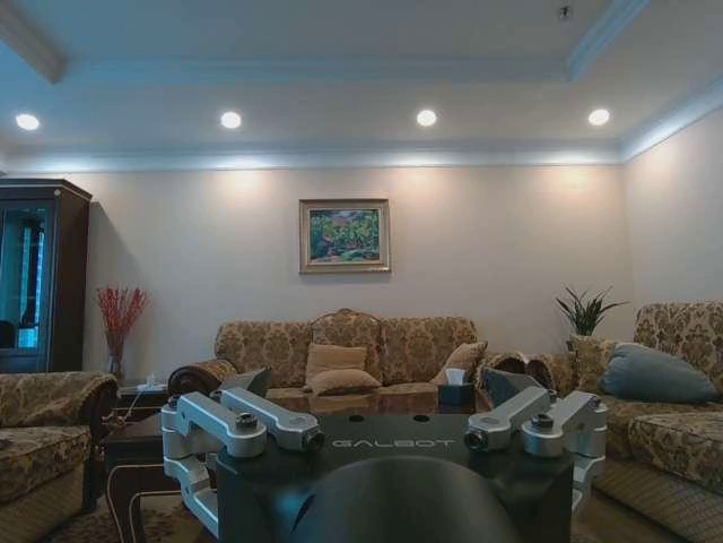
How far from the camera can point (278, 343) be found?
136.52 inches

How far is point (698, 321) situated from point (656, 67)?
1.849 meters

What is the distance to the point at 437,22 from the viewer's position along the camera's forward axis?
8.717 feet

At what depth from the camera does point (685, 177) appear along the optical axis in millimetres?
3431

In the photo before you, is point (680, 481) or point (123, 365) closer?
point (680, 481)

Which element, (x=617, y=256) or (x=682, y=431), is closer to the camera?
(x=682, y=431)

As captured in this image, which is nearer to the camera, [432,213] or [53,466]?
[53,466]

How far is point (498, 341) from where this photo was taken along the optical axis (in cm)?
386.1

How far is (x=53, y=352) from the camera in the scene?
3.310 meters

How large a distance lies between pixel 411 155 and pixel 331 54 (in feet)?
4.484

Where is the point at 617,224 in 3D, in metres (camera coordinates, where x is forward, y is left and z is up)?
(4.074, -2.424, 0.458)

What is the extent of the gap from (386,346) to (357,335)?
249mm

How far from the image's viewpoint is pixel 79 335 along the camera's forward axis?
3638mm

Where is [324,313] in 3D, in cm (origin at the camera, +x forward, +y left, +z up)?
(383.0, 26.6, -34.3)

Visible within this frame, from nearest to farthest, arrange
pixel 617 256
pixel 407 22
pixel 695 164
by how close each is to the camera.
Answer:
pixel 407 22, pixel 695 164, pixel 617 256

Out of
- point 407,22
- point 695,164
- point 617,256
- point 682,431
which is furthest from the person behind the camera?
point 617,256

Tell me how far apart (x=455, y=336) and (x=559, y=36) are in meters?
2.203

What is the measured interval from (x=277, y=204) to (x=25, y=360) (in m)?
2.267

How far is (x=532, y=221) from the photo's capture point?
4040 millimetres

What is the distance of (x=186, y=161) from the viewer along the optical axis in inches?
156.10

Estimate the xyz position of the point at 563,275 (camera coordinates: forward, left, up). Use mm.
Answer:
(3976, -1868, -13)

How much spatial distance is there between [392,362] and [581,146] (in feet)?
8.951

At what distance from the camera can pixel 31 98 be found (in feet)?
10.289
